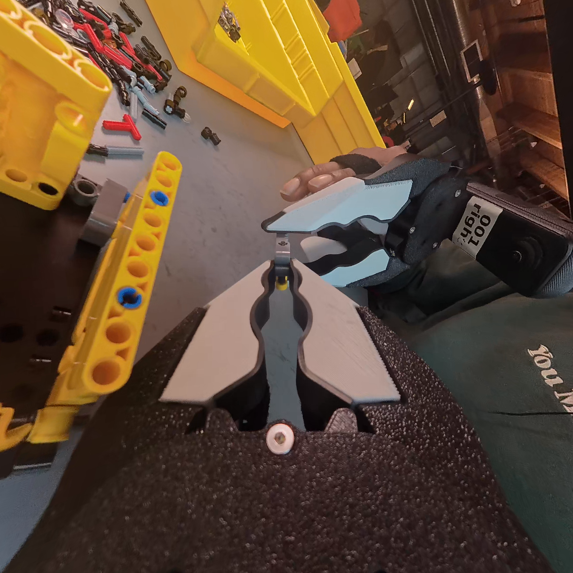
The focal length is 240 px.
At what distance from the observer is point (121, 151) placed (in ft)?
0.47

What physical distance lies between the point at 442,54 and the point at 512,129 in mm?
1993

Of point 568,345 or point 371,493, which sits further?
point 568,345

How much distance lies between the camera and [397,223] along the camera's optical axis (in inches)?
7.33

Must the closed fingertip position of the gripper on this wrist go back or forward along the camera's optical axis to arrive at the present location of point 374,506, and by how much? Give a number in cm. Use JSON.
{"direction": "back", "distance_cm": 11.0}

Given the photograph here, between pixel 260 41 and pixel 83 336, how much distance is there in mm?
479

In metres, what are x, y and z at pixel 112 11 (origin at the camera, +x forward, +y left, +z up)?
(0.185, 0.134, 0.211)

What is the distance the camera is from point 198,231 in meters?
0.17

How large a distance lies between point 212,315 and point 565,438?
270 millimetres

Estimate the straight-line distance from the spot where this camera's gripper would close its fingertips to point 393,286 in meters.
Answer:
0.32

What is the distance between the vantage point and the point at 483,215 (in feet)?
0.57

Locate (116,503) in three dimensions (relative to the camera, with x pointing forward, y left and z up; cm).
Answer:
(4.3, 3.0, -3.9)

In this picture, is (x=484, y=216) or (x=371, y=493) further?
(x=484, y=216)

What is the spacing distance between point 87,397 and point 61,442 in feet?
0.20

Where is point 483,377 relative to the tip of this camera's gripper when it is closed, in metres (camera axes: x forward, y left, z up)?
(0.078, -0.188, -0.101)

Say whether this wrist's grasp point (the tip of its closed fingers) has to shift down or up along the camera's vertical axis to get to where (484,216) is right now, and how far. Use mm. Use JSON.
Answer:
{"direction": "up", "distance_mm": 36}

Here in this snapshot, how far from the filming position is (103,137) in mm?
143

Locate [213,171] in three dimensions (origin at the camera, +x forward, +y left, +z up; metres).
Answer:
(0.210, 0.064, 0.100)

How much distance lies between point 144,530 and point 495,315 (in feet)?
1.14

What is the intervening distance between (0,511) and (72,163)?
0.11 m

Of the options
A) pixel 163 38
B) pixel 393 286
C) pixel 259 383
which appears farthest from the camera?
pixel 393 286

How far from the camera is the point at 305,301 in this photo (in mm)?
101

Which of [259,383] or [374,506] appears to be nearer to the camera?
[374,506]

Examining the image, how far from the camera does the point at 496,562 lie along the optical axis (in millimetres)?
37

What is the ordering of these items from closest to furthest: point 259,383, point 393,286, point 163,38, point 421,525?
point 421,525 < point 259,383 < point 163,38 < point 393,286

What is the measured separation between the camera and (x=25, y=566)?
0.129 ft

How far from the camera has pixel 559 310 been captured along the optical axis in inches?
9.62
